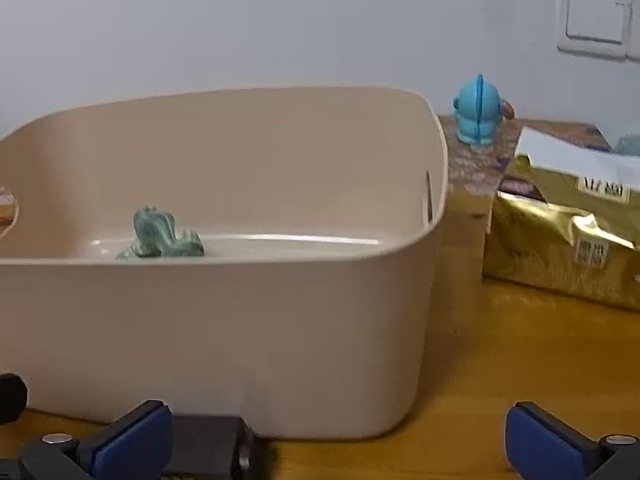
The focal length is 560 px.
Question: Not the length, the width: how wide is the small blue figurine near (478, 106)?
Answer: 0.050 m

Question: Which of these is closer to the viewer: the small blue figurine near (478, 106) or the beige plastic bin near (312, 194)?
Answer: the beige plastic bin

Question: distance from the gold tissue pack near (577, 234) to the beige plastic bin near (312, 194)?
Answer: 0.184 m

